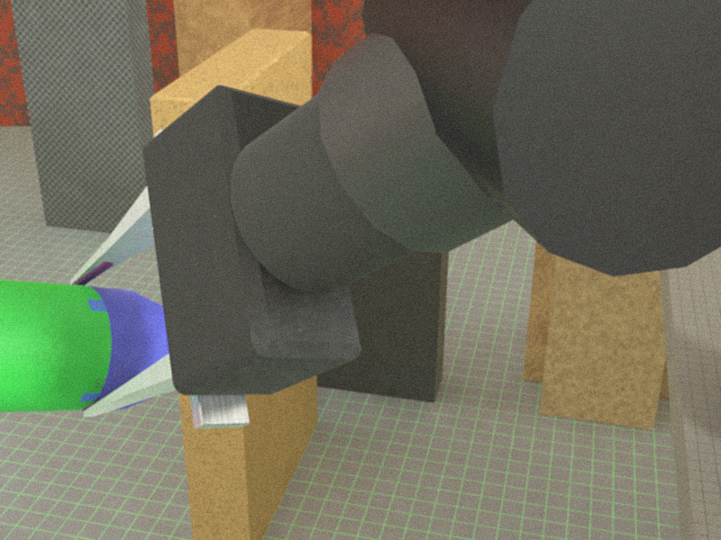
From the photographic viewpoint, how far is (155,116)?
50.48 inches

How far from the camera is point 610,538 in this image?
167.3 cm

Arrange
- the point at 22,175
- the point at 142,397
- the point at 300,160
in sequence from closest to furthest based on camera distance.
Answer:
the point at 300,160, the point at 142,397, the point at 22,175

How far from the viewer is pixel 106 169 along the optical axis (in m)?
2.70

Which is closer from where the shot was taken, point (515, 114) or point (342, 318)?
point (515, 114)

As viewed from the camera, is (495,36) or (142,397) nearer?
(495,36)

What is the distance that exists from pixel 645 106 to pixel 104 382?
301 millimetres

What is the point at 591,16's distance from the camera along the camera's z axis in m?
0.21

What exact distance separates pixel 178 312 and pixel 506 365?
1.86 metres

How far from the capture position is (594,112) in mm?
223

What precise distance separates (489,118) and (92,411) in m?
0.29

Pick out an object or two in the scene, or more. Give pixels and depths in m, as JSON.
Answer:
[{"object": "bottle", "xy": [73, 344], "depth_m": 0.431}]

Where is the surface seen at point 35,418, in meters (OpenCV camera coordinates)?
(-0.669, 0.305, 1.981)

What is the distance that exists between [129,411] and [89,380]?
162.2cm

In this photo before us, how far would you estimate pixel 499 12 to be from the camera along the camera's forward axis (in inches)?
8.51

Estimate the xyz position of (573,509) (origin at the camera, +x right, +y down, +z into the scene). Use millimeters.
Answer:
(385, 434, 1739)

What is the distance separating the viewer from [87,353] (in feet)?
1.43

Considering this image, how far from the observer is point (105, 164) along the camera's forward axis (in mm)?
2690
